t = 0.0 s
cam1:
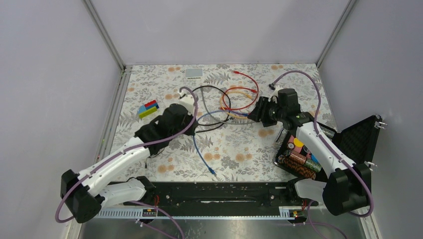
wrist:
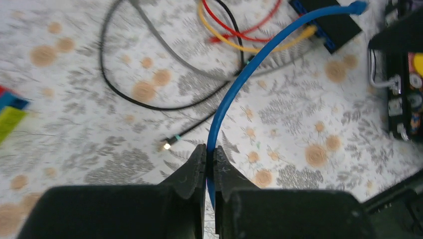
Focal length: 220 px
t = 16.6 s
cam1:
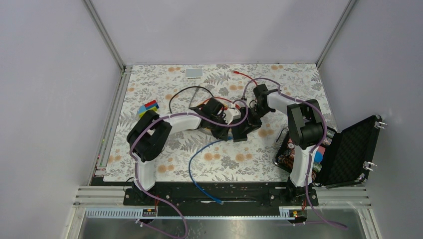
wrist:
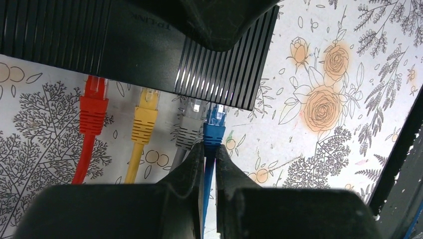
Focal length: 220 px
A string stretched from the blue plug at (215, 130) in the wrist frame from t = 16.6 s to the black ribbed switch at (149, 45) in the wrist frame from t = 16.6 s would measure 64 millimeters.
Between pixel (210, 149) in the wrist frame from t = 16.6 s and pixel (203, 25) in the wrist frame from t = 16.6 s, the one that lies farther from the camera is pixel (210, 149) in the wrist frame from t = 16.6 s.
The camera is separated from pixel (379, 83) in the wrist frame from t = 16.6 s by 200 millimeters.
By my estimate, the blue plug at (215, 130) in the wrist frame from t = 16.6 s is 139 millimeters from the camera.
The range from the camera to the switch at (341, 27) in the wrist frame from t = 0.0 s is 405 millimeters.
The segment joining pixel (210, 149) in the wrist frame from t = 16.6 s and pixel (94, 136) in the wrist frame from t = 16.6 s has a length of 69 millimeters.
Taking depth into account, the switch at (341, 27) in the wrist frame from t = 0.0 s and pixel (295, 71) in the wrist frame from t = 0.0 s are 121 millimeters apart.
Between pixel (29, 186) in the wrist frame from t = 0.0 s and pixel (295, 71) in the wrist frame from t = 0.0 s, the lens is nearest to pixel (29, 186) in the wrist frame from t = 0.0 s.
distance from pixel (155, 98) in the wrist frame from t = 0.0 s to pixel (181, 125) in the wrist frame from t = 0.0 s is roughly 65 millimeters
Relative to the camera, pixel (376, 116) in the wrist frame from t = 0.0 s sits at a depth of 411 millimeters.
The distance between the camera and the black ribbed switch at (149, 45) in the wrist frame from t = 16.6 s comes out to 110 millimeters.
